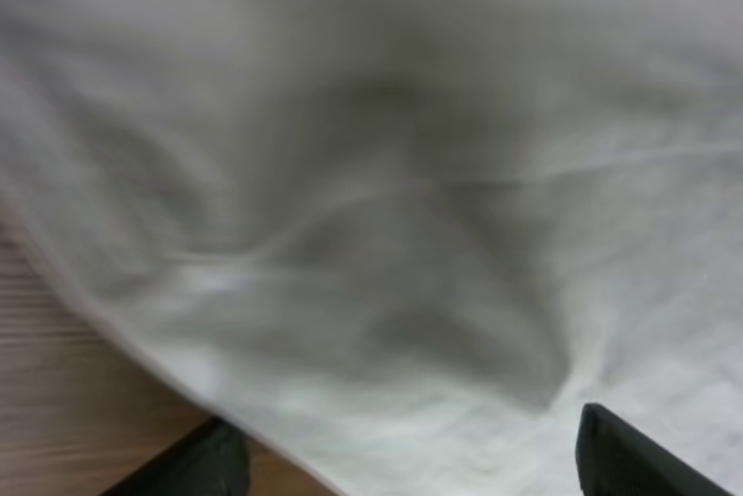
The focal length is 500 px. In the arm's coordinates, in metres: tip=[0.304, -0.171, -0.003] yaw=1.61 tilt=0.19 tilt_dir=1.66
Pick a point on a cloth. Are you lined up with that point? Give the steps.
Cloth: at (430, 210)
Going straight down, the gripper lands at: (401, 391)
Gap right in the image ≈ 0.006 m
Gap up in the image ≈ 0.041 m
Image right, in the arm's axes = (cos(yaw), sin(yaw)) = (cos(1.61), sin(1.61)) = (-0.039, 0.999)
Image up, in the arm's axes = (-sin(yaw), cos(yaw)) = (-0.999, -0.039)
Move = gap right * image right + gap up * image up = 0.006 * (-0.039, 0.999) + 0.041 * (-0.999, -0.039) = (-0.041, 0.004) m
New position = tip + move = (0.304, -0.171) + (-0.041, 0.004) = (0.263, -0.167) m
Distance to move = sqrt((-0.041)^2 + 0.004^2) = 0.041 m
Lined up (within 0.02 m)? 0.041 >= 0.02, so no
